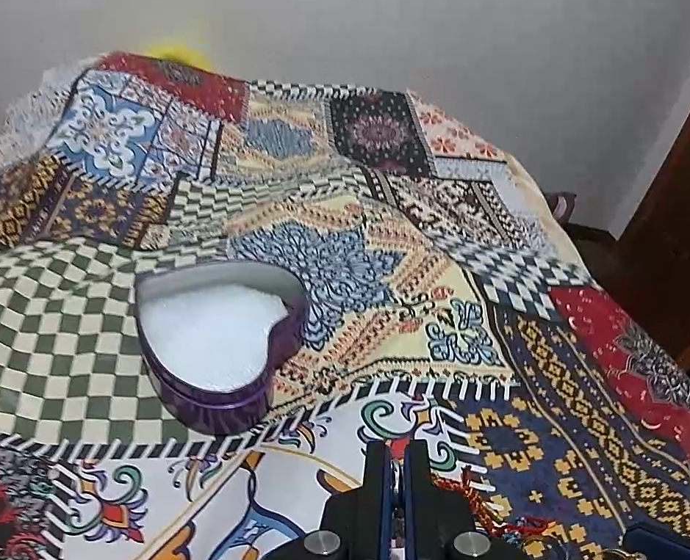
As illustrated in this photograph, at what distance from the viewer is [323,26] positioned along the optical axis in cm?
124.6

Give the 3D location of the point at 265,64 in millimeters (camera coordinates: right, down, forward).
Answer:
(-260, -676, 1287)

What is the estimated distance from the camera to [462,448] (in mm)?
195

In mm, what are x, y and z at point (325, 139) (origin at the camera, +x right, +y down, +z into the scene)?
(-34, -222, 692)

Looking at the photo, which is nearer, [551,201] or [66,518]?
[66,518]

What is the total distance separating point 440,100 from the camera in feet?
4.89

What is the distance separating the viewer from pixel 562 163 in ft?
5.80

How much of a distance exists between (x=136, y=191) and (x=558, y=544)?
0.47 meters

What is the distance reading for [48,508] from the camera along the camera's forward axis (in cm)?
15.7

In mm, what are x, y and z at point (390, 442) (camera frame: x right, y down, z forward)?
(19, 72, 189)

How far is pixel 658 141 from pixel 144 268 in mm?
2289

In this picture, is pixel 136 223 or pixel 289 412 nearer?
pixel 289 412

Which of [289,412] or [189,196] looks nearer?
[289,412]

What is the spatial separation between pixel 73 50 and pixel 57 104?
92.6cm

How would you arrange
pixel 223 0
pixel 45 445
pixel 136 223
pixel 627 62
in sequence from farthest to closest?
pixel 627 62 → pixel 223 0 → pixel 136 223 → pixel 45 445

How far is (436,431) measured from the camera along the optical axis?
0.20m

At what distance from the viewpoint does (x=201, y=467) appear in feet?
0.65

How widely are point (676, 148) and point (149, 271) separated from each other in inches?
87.94

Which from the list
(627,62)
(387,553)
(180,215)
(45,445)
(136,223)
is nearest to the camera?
(387,553)

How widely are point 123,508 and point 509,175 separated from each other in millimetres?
681

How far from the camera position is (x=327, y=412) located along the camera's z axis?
209 millimetres

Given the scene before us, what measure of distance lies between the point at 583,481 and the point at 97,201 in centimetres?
46.5

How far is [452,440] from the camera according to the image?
19.8 centimetres
